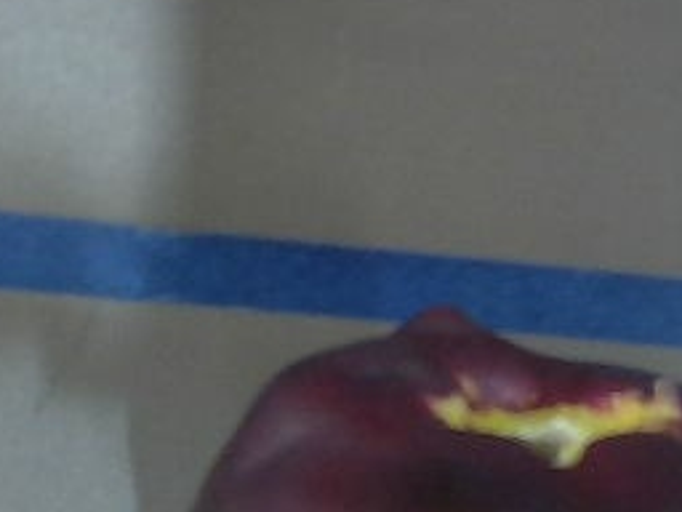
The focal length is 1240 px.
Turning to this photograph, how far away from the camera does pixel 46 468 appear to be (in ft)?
0.532

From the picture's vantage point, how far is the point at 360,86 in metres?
0.147

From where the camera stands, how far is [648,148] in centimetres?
15.4

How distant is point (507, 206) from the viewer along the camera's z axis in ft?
0.508

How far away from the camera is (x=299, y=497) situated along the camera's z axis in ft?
0.416

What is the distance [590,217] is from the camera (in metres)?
0.156

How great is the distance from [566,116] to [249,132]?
39 millimetres

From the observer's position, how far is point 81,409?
0.523 feet

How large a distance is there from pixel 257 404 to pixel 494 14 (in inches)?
2.13

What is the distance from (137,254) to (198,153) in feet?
0.049

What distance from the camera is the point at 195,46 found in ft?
0.469

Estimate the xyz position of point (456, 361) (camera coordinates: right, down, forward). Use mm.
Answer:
(14, 13, 150)

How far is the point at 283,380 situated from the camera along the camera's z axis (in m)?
0.149

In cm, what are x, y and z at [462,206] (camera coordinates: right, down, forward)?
(1.5, -0.6, 15.4)

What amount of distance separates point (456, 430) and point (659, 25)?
55 mm

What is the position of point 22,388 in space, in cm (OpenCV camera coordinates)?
(-4.0, 1.7, 15.7)

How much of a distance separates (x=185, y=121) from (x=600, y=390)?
6.2 cm

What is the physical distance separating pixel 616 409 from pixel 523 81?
0.043m
